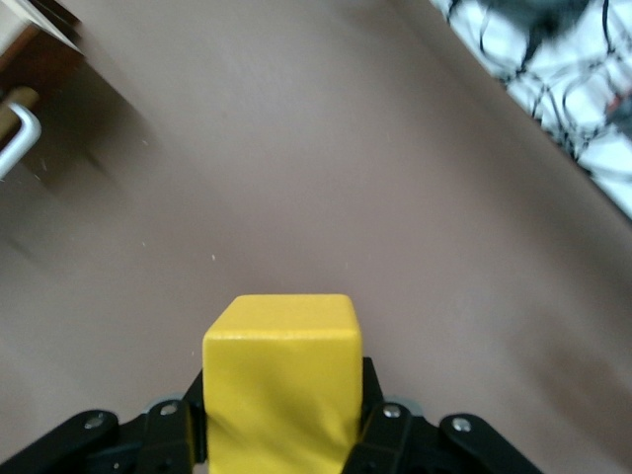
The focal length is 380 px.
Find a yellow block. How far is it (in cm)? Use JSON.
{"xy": [281, 364], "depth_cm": 11.9}
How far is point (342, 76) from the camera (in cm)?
53.1
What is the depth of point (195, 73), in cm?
53.2
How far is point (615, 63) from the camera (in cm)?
45.9
